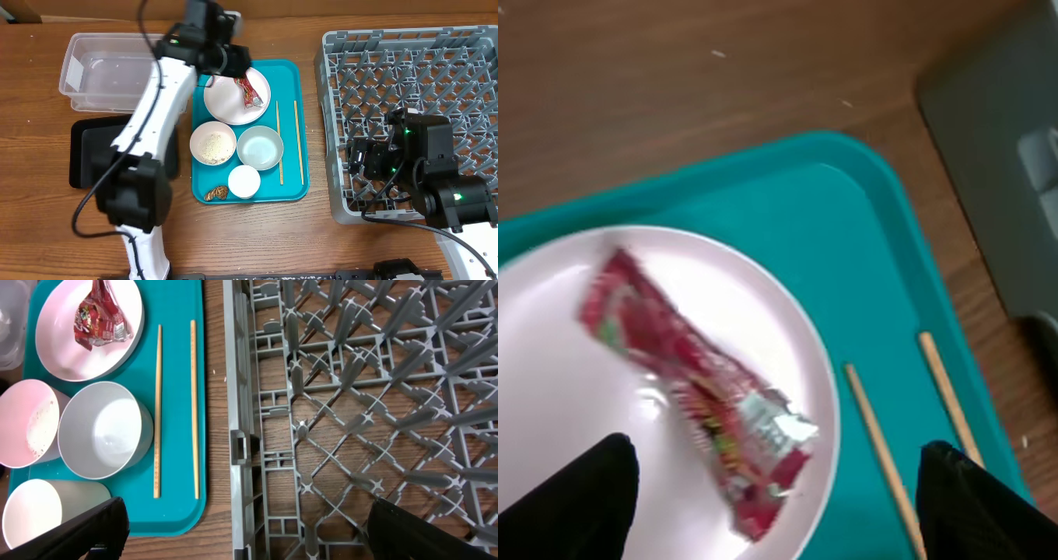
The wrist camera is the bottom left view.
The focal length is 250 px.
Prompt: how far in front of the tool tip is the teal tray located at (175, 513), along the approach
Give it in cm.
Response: Approx. 16.6 cm.

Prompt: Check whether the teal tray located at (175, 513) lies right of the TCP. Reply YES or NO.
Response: NO.

